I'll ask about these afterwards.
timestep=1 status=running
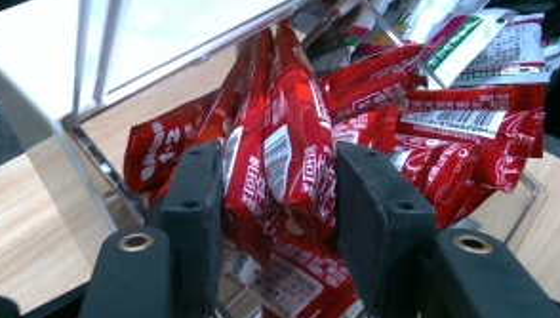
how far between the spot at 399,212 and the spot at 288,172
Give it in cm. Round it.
3
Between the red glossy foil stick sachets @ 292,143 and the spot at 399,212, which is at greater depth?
red glossy foil stick sachets @ 292,143
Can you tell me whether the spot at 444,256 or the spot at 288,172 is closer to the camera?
spot at 444,256
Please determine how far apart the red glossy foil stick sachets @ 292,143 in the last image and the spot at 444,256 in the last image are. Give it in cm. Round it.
4
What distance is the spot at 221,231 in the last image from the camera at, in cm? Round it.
9
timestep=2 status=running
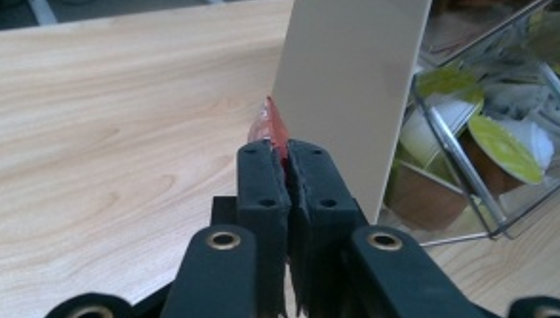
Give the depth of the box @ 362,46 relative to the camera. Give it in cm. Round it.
23
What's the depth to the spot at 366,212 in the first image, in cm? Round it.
8
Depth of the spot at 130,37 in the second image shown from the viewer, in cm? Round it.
41
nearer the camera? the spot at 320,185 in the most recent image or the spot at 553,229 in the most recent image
spot at 320,185 in the most recent image
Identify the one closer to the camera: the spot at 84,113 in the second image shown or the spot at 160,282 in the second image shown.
spot at 160,282 in the second image shown
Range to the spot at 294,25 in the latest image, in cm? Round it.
27
